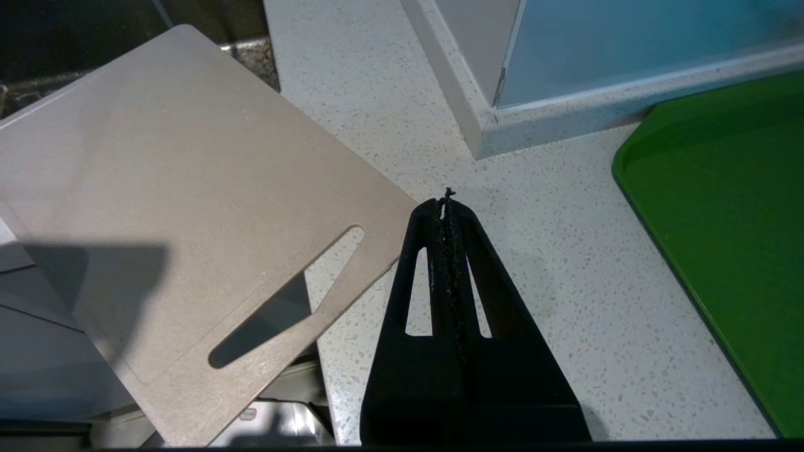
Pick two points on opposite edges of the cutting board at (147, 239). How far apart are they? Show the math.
Real size ≈ 24.8 cm
Opposite edges: (72, 313), (289, 103)
Size in pixels = sqrt((289 - 72)^2 + (313 - 103)^2) = 302 px
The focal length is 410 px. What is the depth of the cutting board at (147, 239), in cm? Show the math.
Distance from the camera = focal length * real size / size in pixels = 410 * 24.8 / 302 = 33.7 cm
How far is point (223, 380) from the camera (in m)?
0.279
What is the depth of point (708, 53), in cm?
35.1
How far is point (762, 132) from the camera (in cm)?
38.3
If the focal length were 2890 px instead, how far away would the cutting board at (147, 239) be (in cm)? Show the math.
Distance from the camera = focal length * real size / size in pixels = 2890 * 24.8 / 302 = 237.3 cm
